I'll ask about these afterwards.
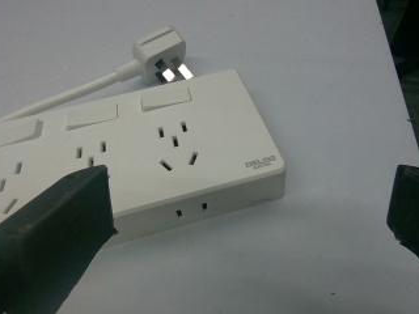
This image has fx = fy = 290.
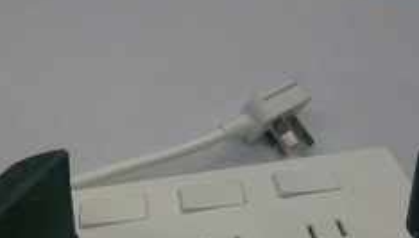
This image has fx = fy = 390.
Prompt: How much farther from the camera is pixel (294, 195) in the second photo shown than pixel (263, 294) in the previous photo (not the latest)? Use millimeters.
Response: 50

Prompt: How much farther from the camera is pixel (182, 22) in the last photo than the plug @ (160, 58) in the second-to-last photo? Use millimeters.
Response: 147

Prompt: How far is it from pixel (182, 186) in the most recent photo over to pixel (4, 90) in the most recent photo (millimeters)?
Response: 177

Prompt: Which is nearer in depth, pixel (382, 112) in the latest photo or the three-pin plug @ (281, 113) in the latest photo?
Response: three-pin plug @ (281, 113) in the latest photo

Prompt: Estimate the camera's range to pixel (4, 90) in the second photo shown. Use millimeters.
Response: 279

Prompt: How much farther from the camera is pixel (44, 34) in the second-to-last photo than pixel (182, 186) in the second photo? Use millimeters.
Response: 121

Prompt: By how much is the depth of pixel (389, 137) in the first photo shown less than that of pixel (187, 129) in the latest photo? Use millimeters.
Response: 75

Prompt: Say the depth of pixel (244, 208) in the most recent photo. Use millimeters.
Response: 171

